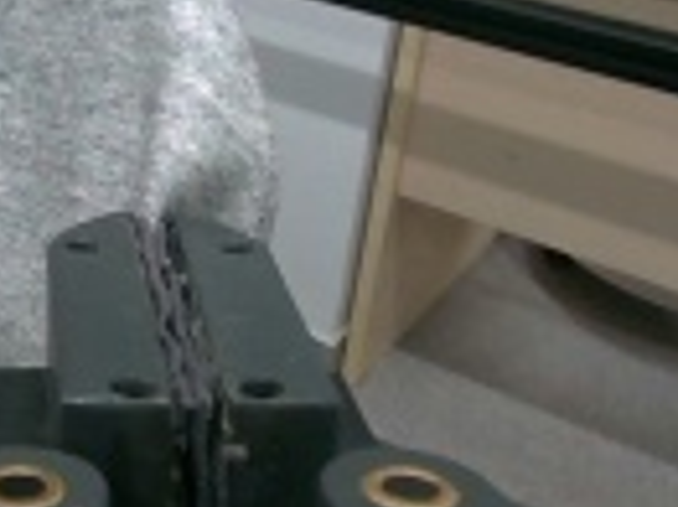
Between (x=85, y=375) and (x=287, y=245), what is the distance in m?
1.513

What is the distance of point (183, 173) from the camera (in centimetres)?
13.3

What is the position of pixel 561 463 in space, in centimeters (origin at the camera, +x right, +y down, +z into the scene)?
(27.8, 27.6, 160.2)

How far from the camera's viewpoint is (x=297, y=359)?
87mm

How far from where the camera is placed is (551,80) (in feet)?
4.494

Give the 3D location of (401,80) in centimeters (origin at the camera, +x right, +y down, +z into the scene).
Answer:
(6.8, -21.3, 144.2)

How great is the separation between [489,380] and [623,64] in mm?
835

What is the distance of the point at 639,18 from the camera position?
1.275m

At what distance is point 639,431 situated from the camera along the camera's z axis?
1683 millimetres

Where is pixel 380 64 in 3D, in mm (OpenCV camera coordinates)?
(43, -230, 1421)

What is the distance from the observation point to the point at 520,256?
2.038 meters

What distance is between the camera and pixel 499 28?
1000mm

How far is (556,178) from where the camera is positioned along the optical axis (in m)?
1.419

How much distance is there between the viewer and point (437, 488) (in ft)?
0.246
